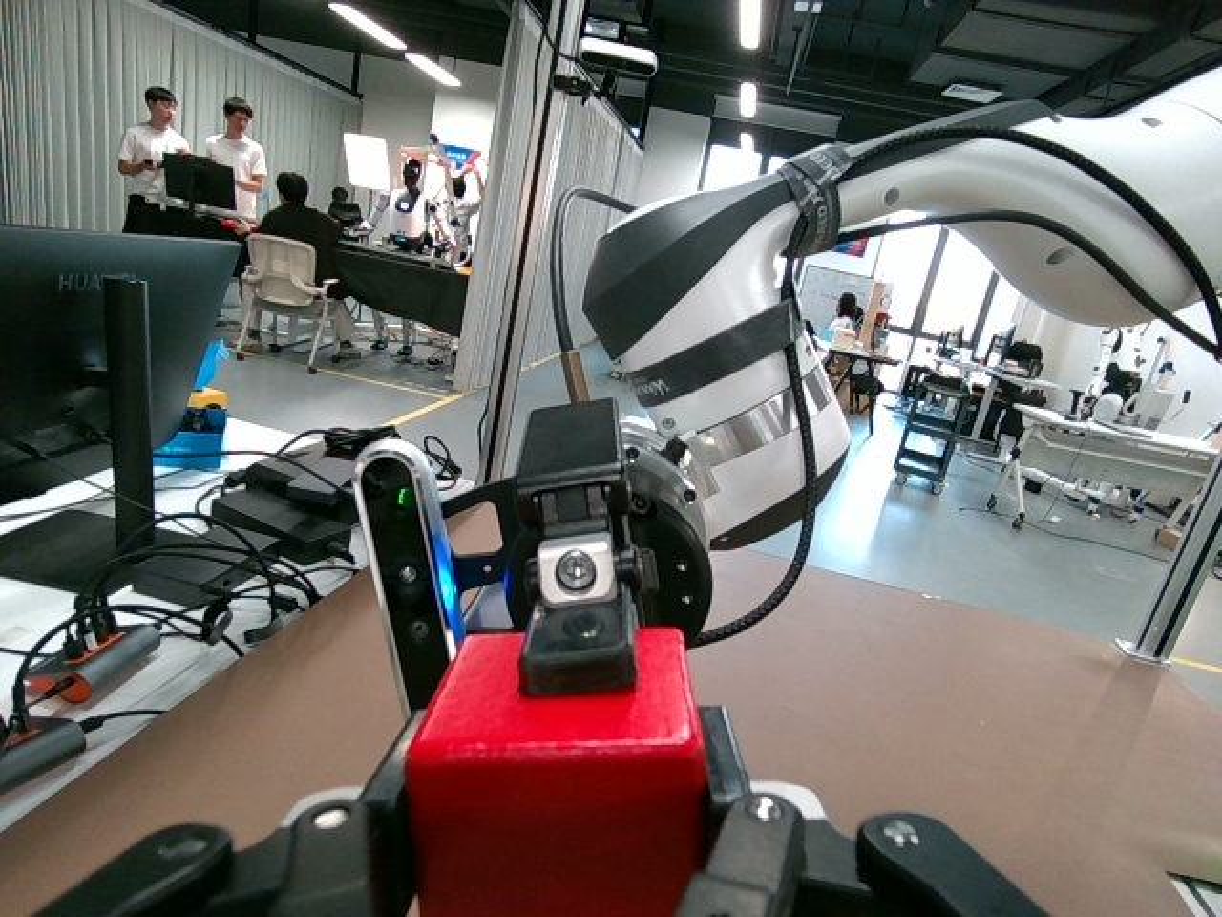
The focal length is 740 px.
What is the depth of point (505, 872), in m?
0.123
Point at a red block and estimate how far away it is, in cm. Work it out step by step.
Position in the image: (558, 807)
Edge pixels: (407, 781), (704, 770)
Span in the image = √((704 − 407)² + (781 − 770)²) = 297 px
Real span ≈ 4.9 cm
Depth = focal length × real span ÷ span in the image = 740 × 4.9 ÷ 297 = 12.2 cm
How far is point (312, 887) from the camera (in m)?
0.094
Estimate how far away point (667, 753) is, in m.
0.120
